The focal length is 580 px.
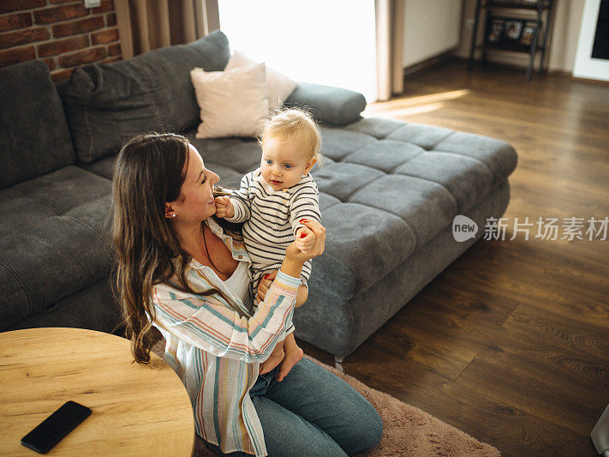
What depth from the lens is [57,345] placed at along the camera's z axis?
1.34 m

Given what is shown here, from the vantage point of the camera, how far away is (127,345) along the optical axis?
52.8 inches

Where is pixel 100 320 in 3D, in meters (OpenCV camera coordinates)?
(-0.73, 0.33, 2.07)

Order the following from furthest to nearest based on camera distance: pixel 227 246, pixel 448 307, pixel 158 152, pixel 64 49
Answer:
pixel 64 49 → pixel 448 307 → pixel 227 246 → pixel 158 152

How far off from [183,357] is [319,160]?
0.61 meters

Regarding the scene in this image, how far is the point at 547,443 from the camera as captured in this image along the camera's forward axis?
173 cm

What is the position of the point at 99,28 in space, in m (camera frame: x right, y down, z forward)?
(-1.07, -1.05, 3.02)

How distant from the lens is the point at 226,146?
275 cm

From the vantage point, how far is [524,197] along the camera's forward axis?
3.16 metres

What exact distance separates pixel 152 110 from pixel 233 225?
1407 mm

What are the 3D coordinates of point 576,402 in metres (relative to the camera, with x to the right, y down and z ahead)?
(0.88, 0.56, 1.88)

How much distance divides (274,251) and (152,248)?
0.35 metres

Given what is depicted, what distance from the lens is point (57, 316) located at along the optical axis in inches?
76.3

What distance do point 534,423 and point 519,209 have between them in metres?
1.49

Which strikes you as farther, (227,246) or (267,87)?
(267,87)

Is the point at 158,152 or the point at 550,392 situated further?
the point at 550,392

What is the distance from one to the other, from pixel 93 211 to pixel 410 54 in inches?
149

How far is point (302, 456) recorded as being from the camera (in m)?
1.35

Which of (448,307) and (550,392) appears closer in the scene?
(550,392)

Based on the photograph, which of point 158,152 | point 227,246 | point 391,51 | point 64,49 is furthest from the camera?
point 391,51

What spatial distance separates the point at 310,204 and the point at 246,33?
2.61 meters

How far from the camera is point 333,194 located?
7.62 ft

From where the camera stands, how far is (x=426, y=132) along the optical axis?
2.88 metres
